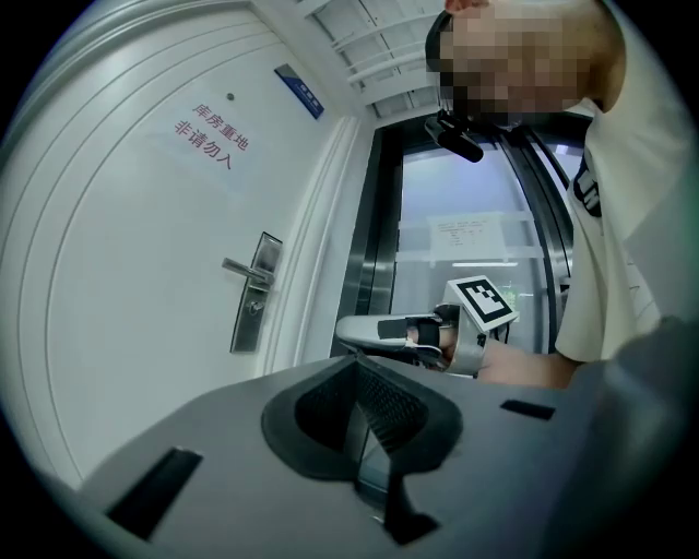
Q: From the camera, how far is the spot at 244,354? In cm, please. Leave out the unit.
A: 37.0
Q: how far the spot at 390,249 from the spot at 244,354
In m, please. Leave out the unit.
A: 0.732
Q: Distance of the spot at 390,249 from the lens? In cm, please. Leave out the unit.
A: 80.0
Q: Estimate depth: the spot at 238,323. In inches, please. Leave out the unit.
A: 14.2
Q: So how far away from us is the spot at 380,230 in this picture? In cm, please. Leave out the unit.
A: 86.0
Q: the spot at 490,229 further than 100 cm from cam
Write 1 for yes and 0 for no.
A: 0
